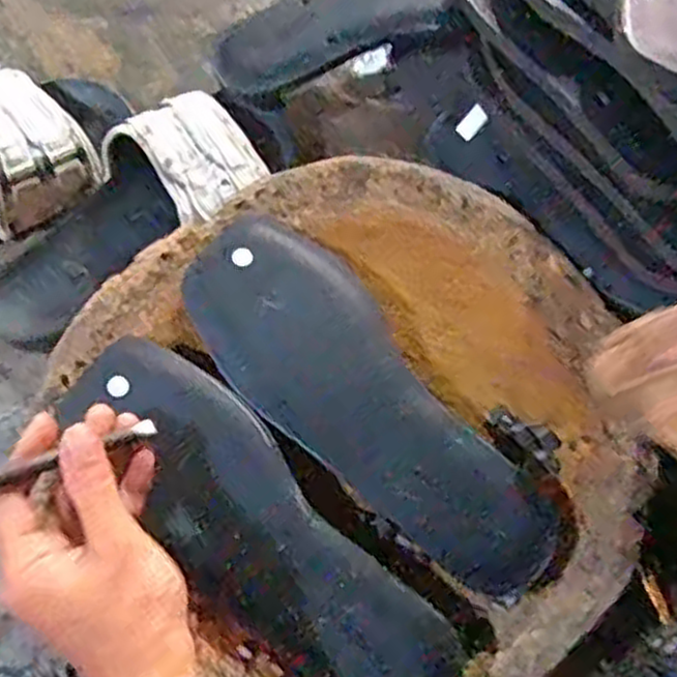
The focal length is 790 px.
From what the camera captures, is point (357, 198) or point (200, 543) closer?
point (200, 543)

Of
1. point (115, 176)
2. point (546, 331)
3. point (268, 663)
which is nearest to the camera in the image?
point (268, 663)

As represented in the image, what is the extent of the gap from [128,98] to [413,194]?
0.842ft

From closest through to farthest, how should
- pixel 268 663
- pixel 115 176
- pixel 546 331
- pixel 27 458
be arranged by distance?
pixel 27 458
pixel 268 663
pixel 546 331
pixel 115 176

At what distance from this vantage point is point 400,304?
496 mm

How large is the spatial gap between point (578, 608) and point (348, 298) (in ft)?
0.709

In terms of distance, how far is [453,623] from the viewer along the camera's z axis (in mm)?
443

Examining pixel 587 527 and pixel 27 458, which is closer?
pixel 27 458

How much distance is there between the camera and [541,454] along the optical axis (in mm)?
472

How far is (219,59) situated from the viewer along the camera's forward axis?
633 mm

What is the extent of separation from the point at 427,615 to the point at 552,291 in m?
0.206

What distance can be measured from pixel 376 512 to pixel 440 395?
79 mm

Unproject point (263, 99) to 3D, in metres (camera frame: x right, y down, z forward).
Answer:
(-0.059, -0.189, 0.624)

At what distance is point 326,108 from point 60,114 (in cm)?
20.3

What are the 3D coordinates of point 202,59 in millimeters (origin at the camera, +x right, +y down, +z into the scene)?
(-109, -224, 632)

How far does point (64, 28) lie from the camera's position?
2.086ft

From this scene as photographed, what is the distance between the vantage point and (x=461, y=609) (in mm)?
445

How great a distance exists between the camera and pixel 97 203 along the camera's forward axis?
578 mm

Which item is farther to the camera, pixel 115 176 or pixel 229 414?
pixel 115 176

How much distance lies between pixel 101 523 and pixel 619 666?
33.9 centimetres

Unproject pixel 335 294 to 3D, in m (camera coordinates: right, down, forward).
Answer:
(-0.002, -0.026, 0.472)

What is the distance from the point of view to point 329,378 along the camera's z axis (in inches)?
18.46

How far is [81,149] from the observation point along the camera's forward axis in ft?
1.847
